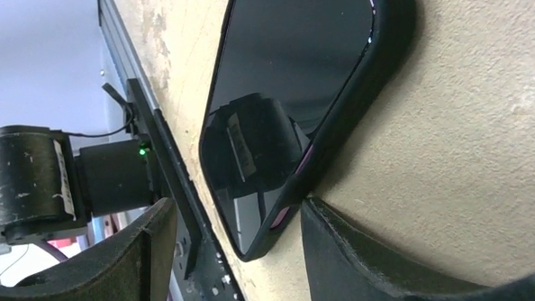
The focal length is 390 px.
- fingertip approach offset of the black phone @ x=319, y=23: 1.8 cm.
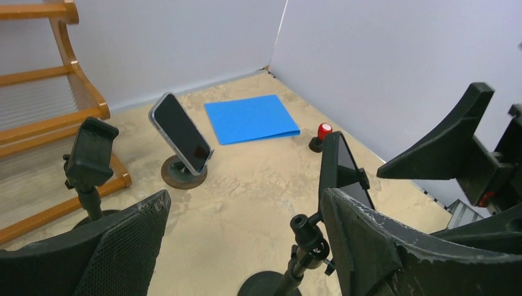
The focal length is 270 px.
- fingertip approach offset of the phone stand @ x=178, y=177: 23.9 cm.
